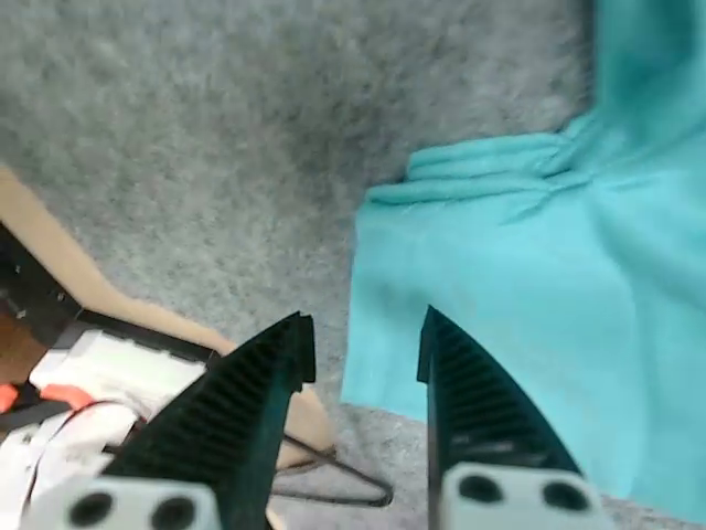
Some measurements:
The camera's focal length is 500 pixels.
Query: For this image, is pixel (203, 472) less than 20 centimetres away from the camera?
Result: yes
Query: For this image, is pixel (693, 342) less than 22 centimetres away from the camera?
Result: yes
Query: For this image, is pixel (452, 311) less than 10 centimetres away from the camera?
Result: no
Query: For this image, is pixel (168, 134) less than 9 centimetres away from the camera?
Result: no
